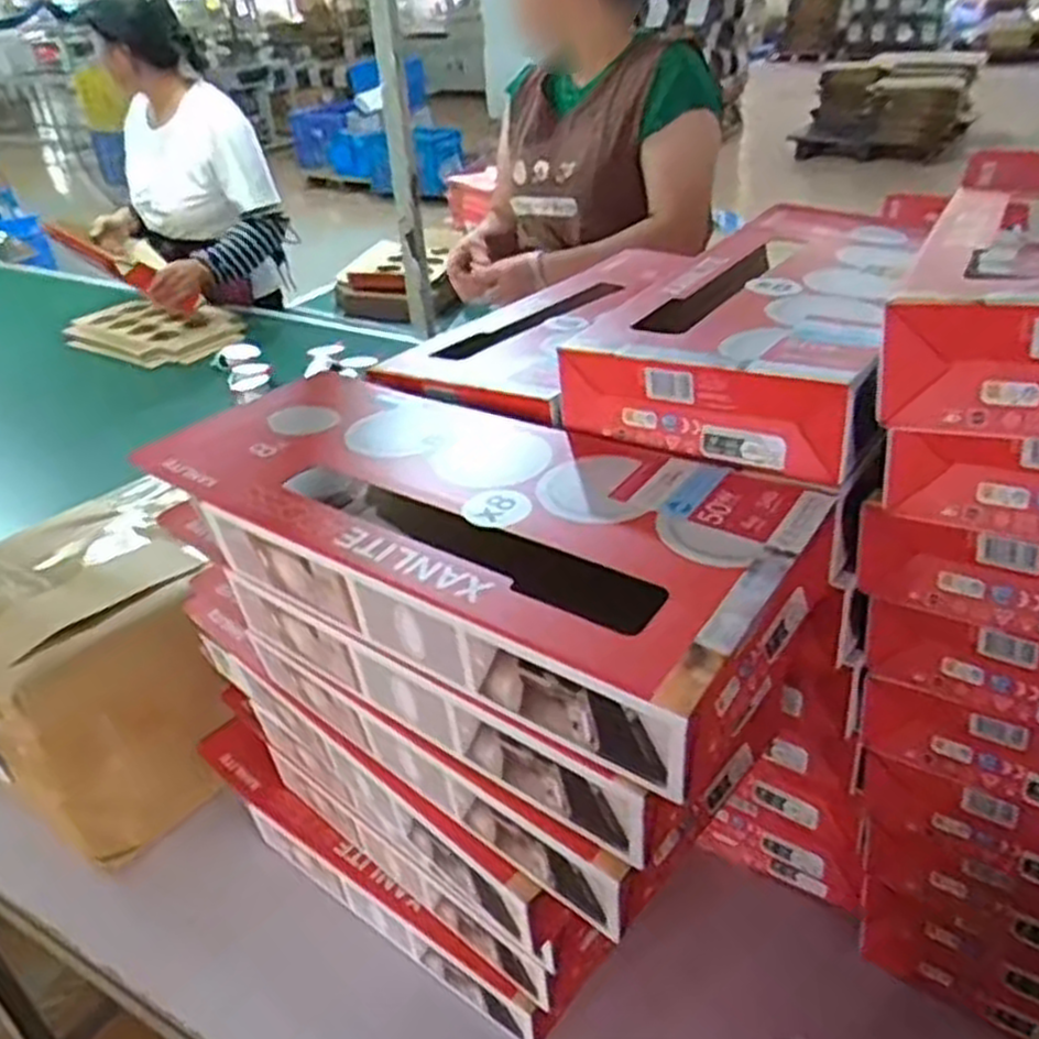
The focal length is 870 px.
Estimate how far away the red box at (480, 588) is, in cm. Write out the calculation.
Opposite edges: (146, 450), (735, 749)
Actual size ≈ 40.9 cm
Size in pixels = sqrt((735 - 146)^2 + (749 - 450)^2) = 661 px
Distance = focal length * actual size / size in pixels = 870 * 40.9 / 661 = 53.8 cm
